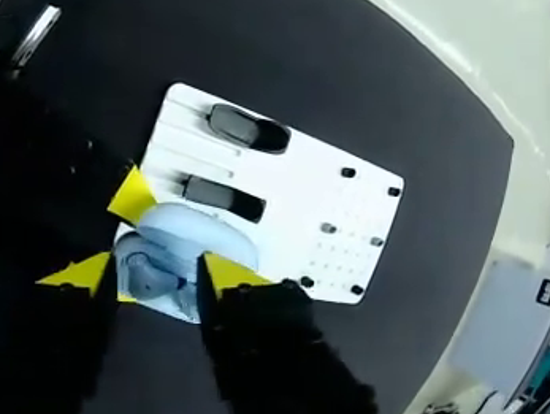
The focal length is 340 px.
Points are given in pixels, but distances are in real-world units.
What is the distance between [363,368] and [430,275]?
0.17m

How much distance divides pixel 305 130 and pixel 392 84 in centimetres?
14.3

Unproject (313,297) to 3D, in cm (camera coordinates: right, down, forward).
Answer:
(4.7, 10.2, 37.1)

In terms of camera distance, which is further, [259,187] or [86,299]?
[259,187]

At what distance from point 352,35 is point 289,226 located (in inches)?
8.54

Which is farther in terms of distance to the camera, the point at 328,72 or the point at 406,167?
the point at 406,167

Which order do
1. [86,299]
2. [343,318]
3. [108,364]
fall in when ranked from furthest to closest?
[343,318]
[108,364]
[86,299]

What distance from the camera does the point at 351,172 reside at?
34.9cm

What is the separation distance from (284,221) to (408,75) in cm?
24.6

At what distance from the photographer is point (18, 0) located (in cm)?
18.1

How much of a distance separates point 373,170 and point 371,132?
4.2 cm

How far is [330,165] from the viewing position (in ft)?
1.12

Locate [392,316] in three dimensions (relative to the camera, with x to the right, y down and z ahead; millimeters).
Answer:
(182, 165, 461)

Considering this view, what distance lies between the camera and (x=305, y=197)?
1.098ft

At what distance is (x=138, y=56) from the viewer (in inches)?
9.53

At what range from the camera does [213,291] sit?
0.310 feet

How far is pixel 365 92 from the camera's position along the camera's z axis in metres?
0.35

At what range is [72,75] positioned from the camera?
220mm

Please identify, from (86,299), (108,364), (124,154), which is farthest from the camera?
(108,364)

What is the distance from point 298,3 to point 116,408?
48.6 centimetres

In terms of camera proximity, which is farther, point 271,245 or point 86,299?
point 271,245

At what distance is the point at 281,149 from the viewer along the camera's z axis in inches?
10.70

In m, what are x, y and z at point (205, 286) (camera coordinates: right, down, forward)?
(-0.020, 0.025, 0.101)
